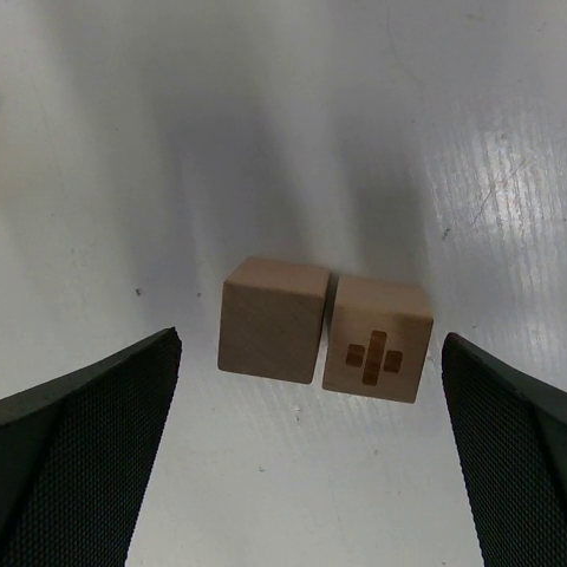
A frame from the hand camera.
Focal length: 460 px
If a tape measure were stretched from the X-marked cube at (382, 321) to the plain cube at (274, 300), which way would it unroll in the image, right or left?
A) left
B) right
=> A
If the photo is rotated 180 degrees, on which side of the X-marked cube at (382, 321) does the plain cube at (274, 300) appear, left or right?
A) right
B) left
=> A
